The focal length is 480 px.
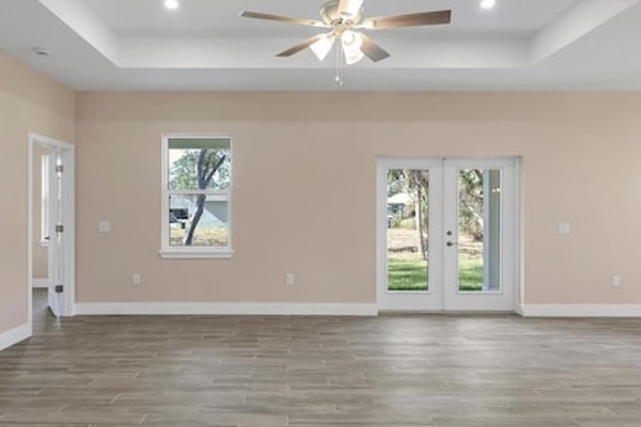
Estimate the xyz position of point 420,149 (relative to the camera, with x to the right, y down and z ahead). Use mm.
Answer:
(1209, -789, 6023)

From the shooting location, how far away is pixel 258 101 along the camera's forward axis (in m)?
5.87

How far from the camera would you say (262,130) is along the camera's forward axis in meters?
5.89

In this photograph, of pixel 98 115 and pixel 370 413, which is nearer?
pixel 370 413

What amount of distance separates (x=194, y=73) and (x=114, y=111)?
4.75ft

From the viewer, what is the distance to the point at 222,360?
4052 mm

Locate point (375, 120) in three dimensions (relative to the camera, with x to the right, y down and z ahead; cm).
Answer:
(66, -115, 598)

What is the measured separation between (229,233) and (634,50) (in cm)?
453

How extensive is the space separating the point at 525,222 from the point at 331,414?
161 inches

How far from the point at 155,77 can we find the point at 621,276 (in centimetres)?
601

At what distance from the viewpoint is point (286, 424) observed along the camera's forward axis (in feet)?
9.44

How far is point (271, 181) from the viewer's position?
5.91 metres

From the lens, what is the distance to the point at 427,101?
6.02 m

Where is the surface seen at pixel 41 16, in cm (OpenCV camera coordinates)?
(-210, -148, 347)

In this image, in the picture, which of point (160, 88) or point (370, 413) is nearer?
point (370, 413)

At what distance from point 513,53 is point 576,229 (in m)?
2.43

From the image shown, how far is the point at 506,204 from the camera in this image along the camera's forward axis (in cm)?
626

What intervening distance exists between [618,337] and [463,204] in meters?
2.13

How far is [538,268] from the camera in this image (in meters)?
6.13

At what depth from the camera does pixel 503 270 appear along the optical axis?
20.6 feet
